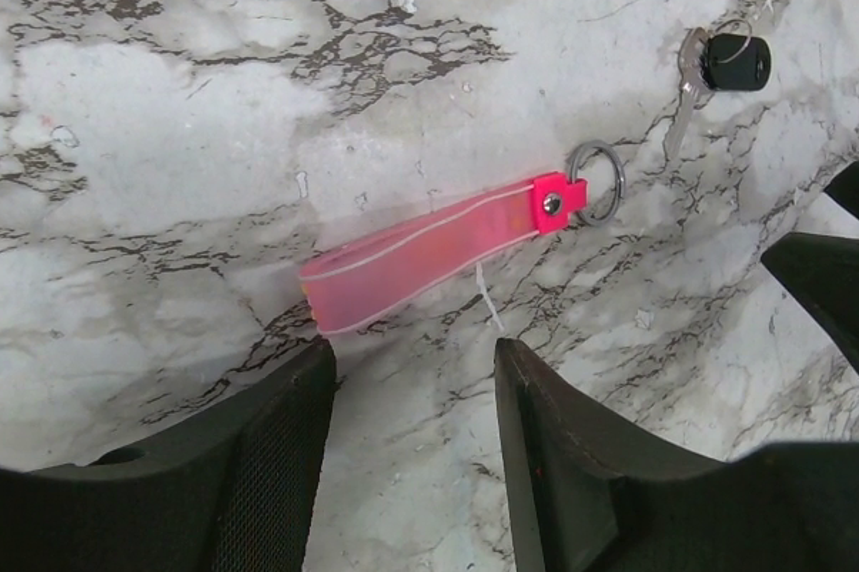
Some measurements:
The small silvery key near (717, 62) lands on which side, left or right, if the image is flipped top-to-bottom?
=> Right.
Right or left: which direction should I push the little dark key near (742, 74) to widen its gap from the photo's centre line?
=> Right.
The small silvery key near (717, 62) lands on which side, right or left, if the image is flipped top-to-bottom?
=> Right.
